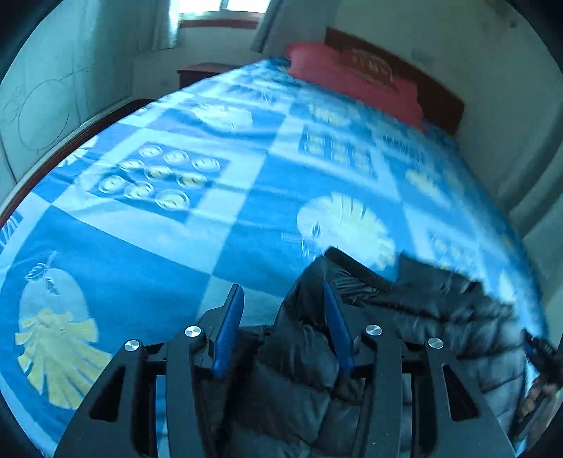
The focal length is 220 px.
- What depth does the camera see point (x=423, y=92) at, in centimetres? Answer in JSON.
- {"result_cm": 102}
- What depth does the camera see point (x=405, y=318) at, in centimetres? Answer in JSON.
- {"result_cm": 18}
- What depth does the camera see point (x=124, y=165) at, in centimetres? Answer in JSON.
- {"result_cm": 23}
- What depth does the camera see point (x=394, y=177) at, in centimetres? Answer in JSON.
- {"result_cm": 40}
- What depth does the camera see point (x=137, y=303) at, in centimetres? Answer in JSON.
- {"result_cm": 13}
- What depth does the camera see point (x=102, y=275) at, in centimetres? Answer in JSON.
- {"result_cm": 14}
